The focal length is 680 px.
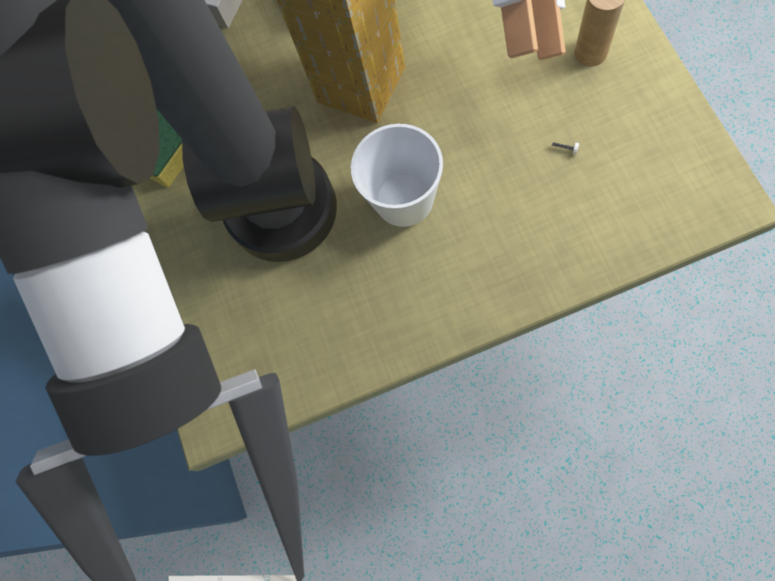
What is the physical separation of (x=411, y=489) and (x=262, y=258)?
706 millimetres

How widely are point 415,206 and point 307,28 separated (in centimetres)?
18.4

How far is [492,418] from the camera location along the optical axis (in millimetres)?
1262

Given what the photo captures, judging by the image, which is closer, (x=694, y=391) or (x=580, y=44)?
(x=580, y=44)

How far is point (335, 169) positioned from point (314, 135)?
4.7 centimetres

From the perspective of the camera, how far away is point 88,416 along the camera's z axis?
12.43 inches

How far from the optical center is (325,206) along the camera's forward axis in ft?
2.184

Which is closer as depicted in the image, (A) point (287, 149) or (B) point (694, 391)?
(A) point (287, 149)

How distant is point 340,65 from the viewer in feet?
2.099

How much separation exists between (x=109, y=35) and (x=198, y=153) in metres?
0.213

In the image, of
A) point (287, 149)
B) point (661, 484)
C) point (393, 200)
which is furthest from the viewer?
point (661, 484)

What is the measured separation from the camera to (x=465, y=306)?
0.657m

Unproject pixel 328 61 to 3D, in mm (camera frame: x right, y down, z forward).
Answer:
(-55, -216, 643)

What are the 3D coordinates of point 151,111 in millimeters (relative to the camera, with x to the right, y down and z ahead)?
(-120, -91, 347)

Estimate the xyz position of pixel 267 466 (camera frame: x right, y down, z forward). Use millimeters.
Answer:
(-66, 96, 374)

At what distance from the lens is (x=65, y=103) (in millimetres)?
271

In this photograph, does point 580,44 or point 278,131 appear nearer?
point 278,131

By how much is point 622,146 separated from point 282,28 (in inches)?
15.56

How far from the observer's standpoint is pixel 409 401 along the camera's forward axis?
1.289 m

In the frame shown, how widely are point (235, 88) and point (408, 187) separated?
259 millimetres

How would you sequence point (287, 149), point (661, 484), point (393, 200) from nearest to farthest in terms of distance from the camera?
point (287, 149) → point (393, 200) → point (661, 484)

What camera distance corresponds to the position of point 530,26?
51.7 cm

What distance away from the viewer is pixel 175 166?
721 mm
